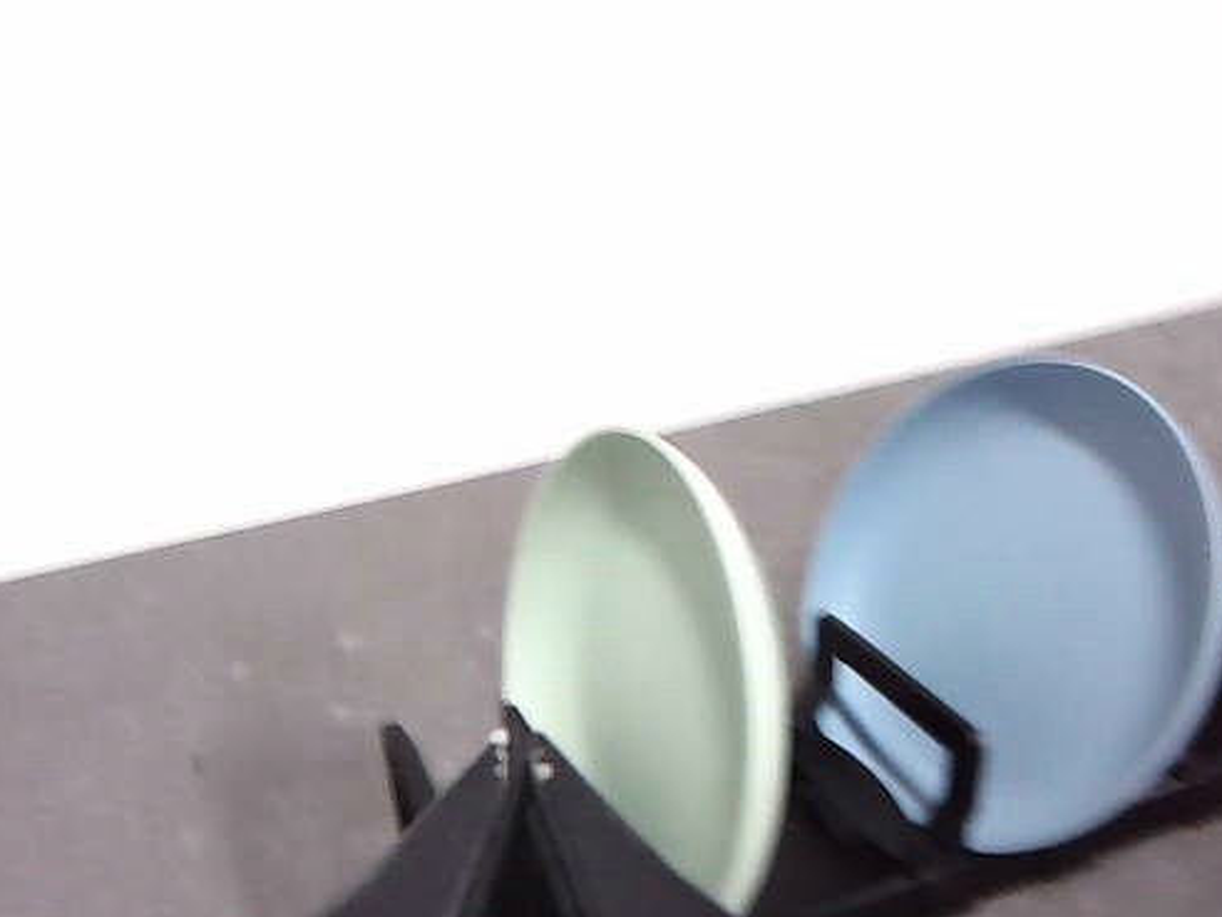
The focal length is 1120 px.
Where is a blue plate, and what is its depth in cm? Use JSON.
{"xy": [1022, 597], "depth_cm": 48.7}
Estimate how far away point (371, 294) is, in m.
0.79
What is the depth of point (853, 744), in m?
0.51
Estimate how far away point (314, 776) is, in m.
0.56
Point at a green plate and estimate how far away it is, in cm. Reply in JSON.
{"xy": [649, 662], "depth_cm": 43.6}
